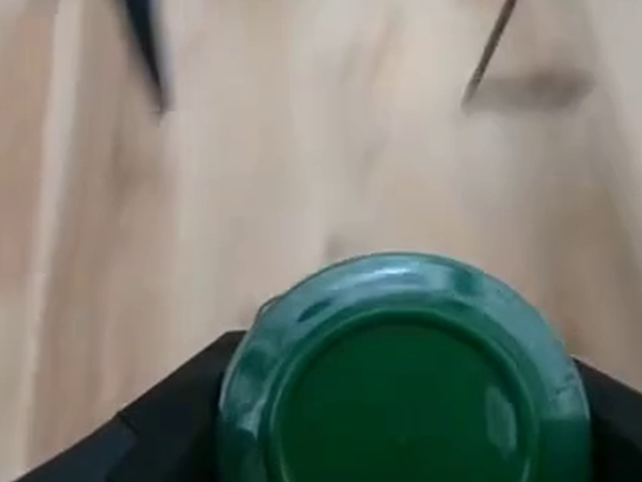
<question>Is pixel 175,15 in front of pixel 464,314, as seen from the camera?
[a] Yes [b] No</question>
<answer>[b] No</answer>
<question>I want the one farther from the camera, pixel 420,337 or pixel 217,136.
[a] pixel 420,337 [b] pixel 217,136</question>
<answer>[b] pixel 217,136</answer>
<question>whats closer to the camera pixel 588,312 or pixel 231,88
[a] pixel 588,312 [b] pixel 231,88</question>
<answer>[a] pixel 588,312</answer>
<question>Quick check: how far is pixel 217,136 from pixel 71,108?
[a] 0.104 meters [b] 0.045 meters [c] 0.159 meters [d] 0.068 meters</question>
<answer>[a] 0.104 meters</answer>
